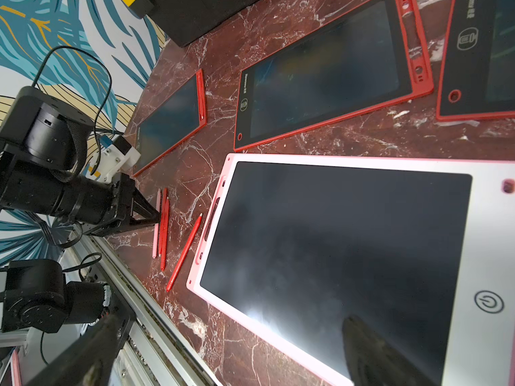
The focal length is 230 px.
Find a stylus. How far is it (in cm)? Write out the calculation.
Position in the image: (194, 231)
Edge pixels: (167, 291), (202, 214)
Apparent size = sqrt((202 - 167)^2 + (291 - 214)^2) = 85 px
Actual size ≈ 11.8 cm
Depth = focal length * actual size / apparent size = 230 * 11.8 / 85 = 31.9 cm
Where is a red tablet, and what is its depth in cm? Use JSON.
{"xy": [347, 71], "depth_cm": 26.2}
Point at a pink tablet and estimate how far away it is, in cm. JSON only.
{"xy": [394, 241], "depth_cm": 18.8}
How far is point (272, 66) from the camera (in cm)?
33.9
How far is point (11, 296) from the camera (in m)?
0.292
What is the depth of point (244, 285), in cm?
25.9
